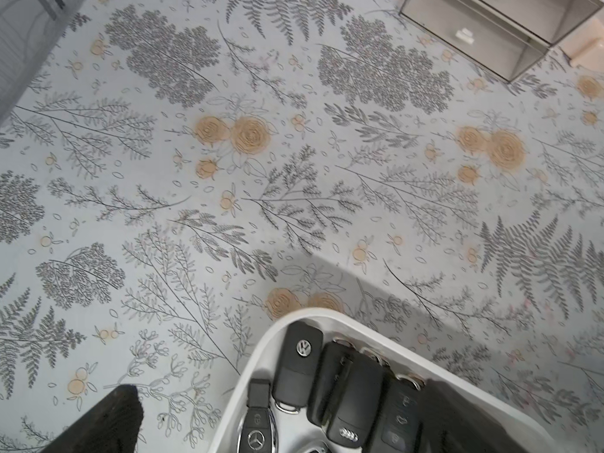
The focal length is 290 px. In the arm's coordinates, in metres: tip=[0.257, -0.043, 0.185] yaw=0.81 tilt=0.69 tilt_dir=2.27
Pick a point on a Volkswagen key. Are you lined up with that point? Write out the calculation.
Volkswagen key: at (303, 347)
Spot straight below the gripper: (258, 332)
Gap right in the picture: about 0.039 m
Gap up in the picture: about -0.009 m
Picture right, in the arm's axes = (cos(yaw), sin(yaw)) = (cos(0.81), sin(0.81)) = (0.689, 0.724)
Picture up, in the arm's axes = (-sin(yaw), cos(yaw)) = (-0.724, 0.689)
Move = gap right * picture right + gap up * picture up = 0.039 * (0.689, 0.724) + (-0.009) * (-0.724, 0.689) = (0.033, 0.022) m
Goal = tip + move = (0.257, -0.043) + (0.033, 0.022) = (0.290, -0.021) m
Distance to move = sqrt(0.033^2 + 0.022^2) = 0.040 m
Lined up (within 0.02 m)? 0.040 >= 0.02, so no
